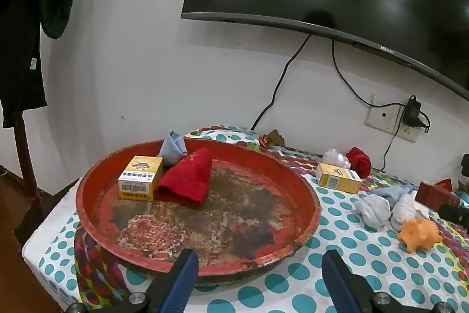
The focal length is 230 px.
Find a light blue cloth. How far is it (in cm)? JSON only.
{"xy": [172, 152], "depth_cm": 34.3}
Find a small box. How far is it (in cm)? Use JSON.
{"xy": [137, 182], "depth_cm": 27.2}
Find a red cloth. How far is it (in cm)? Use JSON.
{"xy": [359, 160], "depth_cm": 50.3}
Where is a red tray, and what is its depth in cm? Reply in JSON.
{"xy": [259, 212], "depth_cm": 31.9}
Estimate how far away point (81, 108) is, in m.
0.650
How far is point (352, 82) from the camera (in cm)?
50.8
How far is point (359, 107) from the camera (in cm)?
53.5
